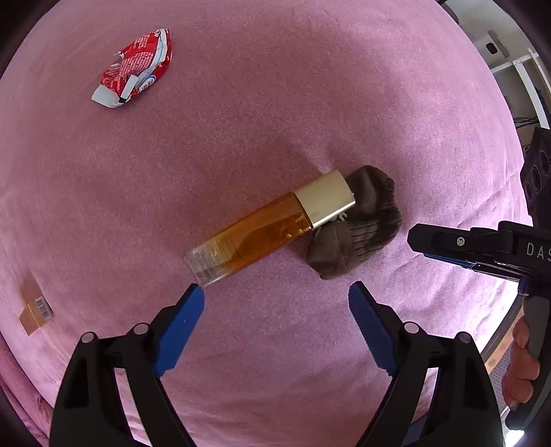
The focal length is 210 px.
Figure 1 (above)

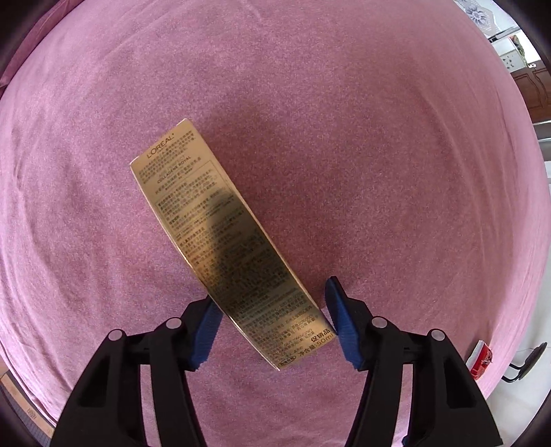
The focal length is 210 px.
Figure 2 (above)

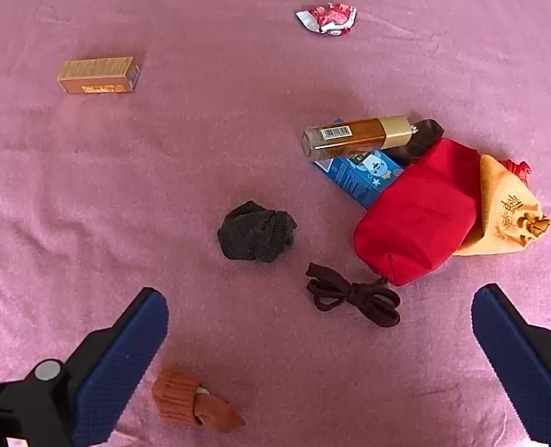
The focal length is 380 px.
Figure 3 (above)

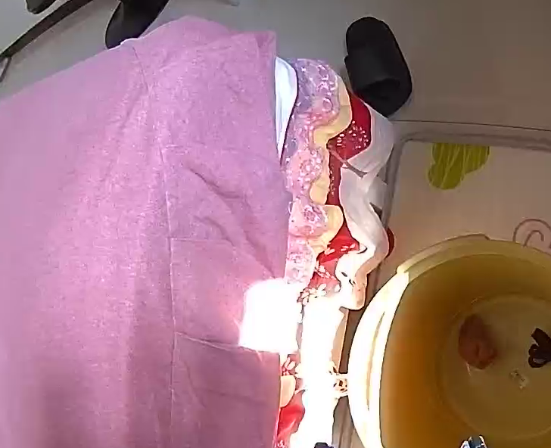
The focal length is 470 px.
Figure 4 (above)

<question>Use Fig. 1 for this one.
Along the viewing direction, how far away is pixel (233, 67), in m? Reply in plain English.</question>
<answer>0.137m, roughly.</answer>
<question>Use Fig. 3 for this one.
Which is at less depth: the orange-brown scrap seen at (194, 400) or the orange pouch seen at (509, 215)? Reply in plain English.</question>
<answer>The orange-brown scrap is the nearer one.</answer>
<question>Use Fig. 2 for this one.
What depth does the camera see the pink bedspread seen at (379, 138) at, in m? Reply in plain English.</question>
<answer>Its depth is about 0.115m.</answer>
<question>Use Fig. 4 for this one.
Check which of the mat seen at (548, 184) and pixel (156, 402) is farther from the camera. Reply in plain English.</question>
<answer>The mat seen at (548, 184), it's more distant.</answer>
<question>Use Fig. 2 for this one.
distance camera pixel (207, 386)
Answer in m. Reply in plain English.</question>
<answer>Estimated at 0.108m.</answer>
